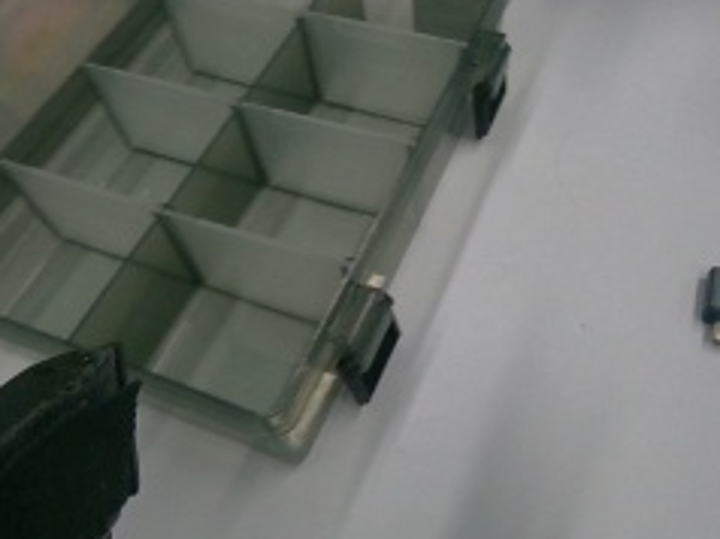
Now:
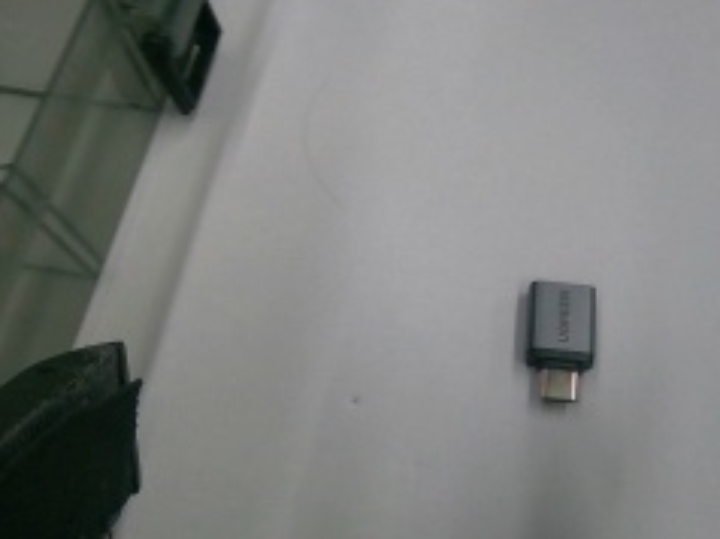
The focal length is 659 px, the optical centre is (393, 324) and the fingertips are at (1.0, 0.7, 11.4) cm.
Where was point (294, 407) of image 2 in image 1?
[540, 324]
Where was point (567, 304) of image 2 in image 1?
out of view
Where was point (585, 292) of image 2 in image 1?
out of view
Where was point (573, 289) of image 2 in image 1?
out of view
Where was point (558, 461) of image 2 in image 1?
[719, 382]
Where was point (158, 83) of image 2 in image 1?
[473, 116]
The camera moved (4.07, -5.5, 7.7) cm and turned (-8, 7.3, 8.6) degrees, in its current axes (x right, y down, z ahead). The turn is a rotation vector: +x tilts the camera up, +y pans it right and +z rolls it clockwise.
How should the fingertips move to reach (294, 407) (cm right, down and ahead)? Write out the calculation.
Same point in image 1: (540, 324)
Lens distortion: small
With the camera's turn undone = (540, 324) rotated by (8, -7.3, -8.6) degrees = (447, 217)
Disparity in y = 217 - 407 = -190 px
Pixels from centre = 217 - 324 = -107 px
Depth = (focal length * move down - pixels from centre * move ahead) / disparity = (659 * (-5.5) - (-107) * 7.7) / (-190) = (-3624.5 - (-823.9)) / (-190) = -2800.6 / (-190) = 14.7 cm
Right of the camera = (x - centre x) * depth / focal length = (294 - 393) * 14.7 / 659 = -2.2 cm
Down from the camera = (y - centre y) * depth / focal length = (407 - 324) * 14.7 / 659 = 1.9 cm
From the fingertips = (right, down, depth) - fingertips = (-2.2, 1.9, 14.7) - (1.0, 0.7, 11.4) = (-3.2, 1.2, 3.3) cm
Between the fingers? no
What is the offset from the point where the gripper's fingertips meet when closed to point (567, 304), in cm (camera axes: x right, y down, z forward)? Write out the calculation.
Same point in image 1: out of view, so can't triangulate
Depth by eye: about 14.5 cm
Right of the camera = (x - centre x) * depth / focal length = (567 - 393) * 14.5 / 659 = 3.8 cm
Down from the camera = (y - centre y) * depth / focal length = (304 - 324) * 14.5 / 659 = -0.4 cm
From the fingertips = (right, down, depth) - fingertips = (3.8, -0.4, 14.5) - (1.0, 0.7, 11.4) = (2.8, -1.1, 3.1) cm
Between the fingers? no
